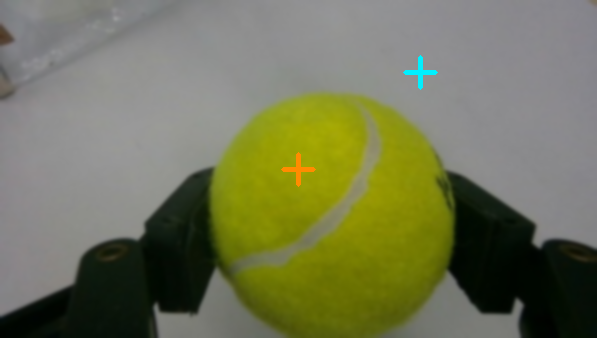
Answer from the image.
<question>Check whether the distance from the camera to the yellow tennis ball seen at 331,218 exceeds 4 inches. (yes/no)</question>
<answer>no</answer>
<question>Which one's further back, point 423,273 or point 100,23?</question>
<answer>point 100,23</answer>
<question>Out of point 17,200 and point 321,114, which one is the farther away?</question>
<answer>point 17,200</answer>
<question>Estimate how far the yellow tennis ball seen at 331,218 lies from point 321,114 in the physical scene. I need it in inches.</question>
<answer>0.9 inches</answer>
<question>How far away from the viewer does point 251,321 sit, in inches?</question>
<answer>5.6 inches</answer>
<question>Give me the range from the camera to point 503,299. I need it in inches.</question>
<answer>2.8 inches</answer>
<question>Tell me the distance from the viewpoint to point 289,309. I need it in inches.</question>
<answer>2.5 inches</answer>
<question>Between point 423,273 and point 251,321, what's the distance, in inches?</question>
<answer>4.1 inches</answer>
